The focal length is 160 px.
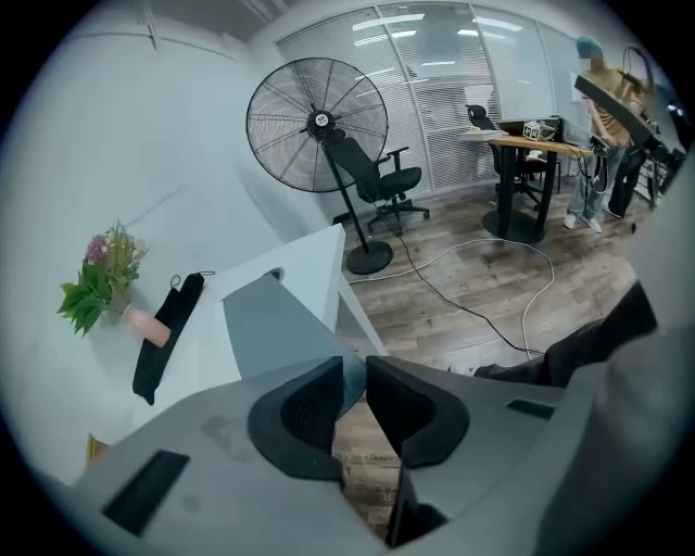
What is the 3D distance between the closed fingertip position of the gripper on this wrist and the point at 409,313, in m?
0.889

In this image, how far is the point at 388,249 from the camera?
1.306 metres

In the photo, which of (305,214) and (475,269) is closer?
(475,269)

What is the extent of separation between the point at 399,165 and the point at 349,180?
0.913 meters

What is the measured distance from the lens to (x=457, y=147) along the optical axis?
138.0 centimetres

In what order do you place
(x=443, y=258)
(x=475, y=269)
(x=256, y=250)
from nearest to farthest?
(x=256, y=250) < (x=475, y=269) < (x=443, y=258)

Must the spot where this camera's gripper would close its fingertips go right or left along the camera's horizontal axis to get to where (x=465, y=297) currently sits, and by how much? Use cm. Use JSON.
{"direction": "right", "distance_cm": 65.2}

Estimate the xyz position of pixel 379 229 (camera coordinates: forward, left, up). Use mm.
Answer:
(1636, -289, 483)

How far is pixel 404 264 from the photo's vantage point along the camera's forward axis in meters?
1.188

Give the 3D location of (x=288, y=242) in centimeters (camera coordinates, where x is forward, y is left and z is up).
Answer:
(107.3, 43.3, 23.3)

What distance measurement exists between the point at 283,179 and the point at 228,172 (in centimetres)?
30.4

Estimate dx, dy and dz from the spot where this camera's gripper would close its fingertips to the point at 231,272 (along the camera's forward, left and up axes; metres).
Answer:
(0.231, 0.292, 0.064)

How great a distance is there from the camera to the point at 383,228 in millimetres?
1620

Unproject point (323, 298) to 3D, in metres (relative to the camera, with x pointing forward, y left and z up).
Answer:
(0.162, 0.028, -0.022)

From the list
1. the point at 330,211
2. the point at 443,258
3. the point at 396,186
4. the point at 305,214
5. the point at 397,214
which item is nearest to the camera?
the point at 443,258

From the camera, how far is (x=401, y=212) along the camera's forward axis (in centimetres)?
170.8

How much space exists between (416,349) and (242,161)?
144.0cm

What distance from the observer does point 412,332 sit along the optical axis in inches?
32.85

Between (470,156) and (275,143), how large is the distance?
81.79 inches

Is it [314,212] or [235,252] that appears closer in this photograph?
[235,252]

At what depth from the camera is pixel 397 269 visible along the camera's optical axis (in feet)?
3.860

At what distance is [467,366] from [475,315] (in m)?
0.285

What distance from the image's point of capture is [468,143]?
4.351 feet

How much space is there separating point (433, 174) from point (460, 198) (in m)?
0.432

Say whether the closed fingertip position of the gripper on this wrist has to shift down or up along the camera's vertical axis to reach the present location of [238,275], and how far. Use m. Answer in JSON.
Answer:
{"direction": "up", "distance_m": 0.056}

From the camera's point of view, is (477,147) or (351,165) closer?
(351,165)

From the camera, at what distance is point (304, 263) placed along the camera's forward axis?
0.222 m
